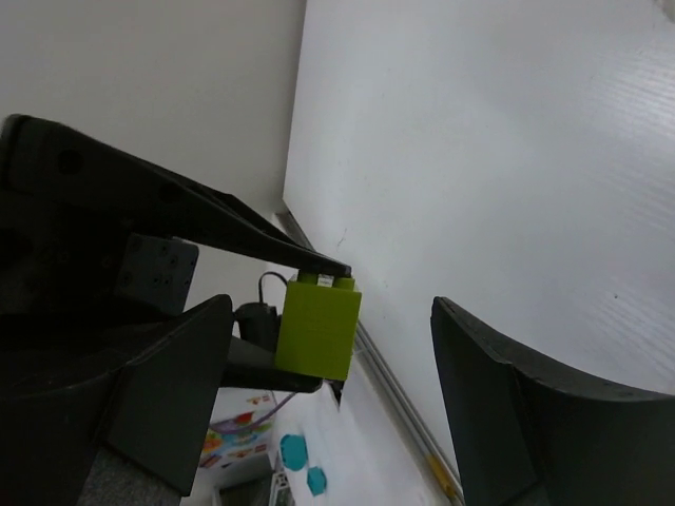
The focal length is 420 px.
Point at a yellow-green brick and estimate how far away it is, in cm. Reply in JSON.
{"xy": [320, 318], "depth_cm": 17.3}
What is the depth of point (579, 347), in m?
0.26
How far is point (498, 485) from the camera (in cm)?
8.2
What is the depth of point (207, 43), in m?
0.63
